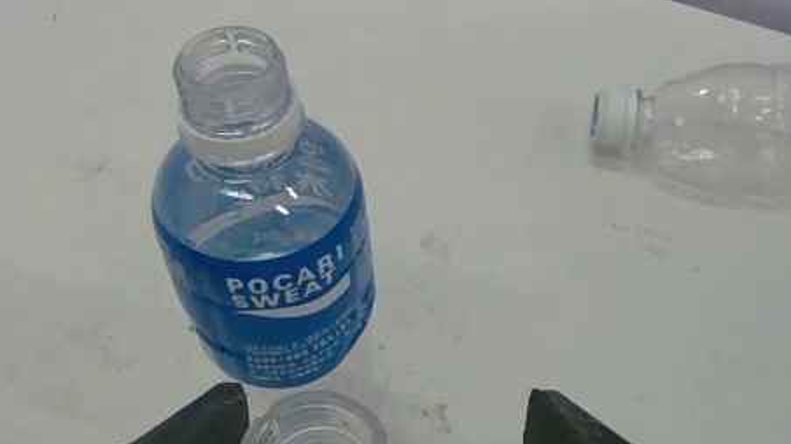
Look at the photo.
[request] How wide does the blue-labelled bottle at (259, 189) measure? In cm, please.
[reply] 5.8 cm
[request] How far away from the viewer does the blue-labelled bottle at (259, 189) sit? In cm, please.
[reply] 19.8 cm
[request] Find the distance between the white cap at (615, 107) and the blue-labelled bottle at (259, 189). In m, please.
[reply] 0.277 m
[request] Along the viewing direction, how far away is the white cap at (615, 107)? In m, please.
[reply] 0.415 m
